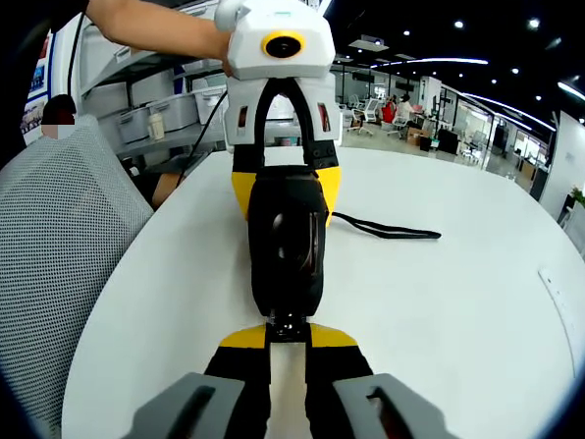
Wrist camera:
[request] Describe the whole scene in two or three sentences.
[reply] A black object with a wrist strap is in front of the gripper above a white table, and a white, black and yellow device is beyond it with a person's arm reaching to its top. A grey chair and shelves holding storage bins are on the left. An open office with more chairs and ceiling lights stretches into the background.
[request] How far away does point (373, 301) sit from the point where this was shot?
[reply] 0.145 m.
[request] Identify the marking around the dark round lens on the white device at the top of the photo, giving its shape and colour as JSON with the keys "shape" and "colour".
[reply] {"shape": "ring", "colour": "yellow"}
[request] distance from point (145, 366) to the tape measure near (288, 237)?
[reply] 0.140 m.
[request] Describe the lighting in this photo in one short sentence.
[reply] The room is brightly lit by ceiling lights, and the white tabletop looks very bright.
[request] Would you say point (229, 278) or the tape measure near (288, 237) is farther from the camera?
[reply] Point (229, 278).
